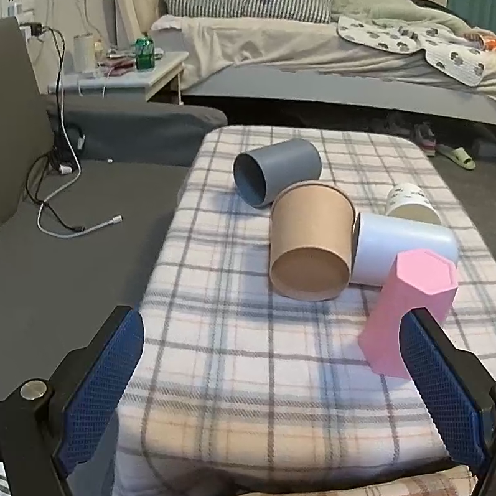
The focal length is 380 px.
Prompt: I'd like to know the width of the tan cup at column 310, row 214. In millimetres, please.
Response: I'd estimate 74 mm.

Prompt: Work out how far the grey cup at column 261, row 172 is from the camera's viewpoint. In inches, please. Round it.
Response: The grey cup at column 261, row 172 sits about 19 in away.

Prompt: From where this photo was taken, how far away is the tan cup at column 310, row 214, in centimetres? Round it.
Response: It's about 35 cm away.

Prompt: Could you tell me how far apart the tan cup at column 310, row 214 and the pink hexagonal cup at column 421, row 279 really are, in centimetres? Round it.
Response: Approximately 13 cm.

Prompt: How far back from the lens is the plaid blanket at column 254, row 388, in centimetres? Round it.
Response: It's about 28 cm away.

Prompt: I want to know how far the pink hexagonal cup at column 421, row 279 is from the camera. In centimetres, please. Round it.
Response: It's 26 cm away.

